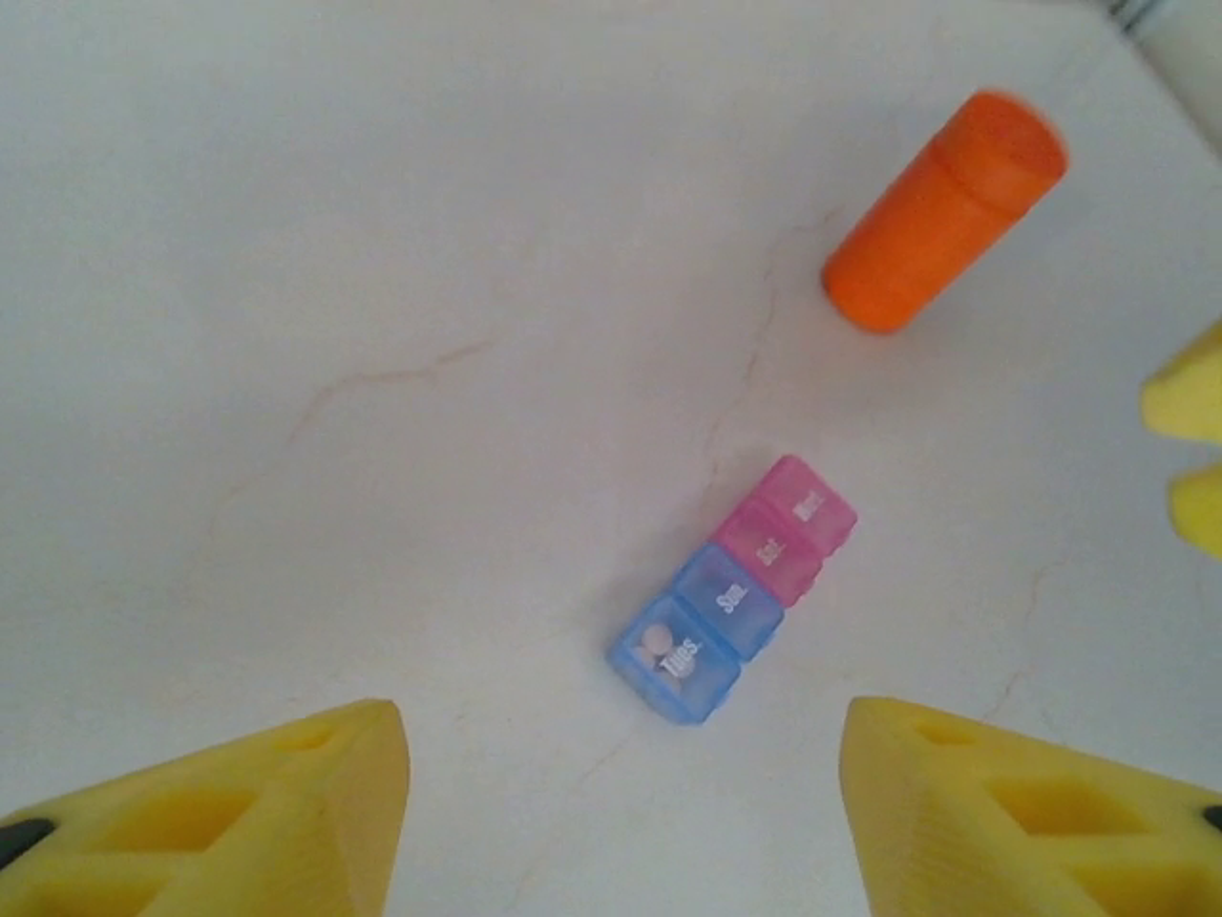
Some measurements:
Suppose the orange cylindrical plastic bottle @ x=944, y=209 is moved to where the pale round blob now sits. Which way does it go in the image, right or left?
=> left
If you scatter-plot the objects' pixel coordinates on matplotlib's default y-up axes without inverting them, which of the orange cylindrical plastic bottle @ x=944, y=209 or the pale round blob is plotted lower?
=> the orange cylindrical plastic bottle
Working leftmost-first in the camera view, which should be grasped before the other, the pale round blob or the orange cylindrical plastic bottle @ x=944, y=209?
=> the pale round blob
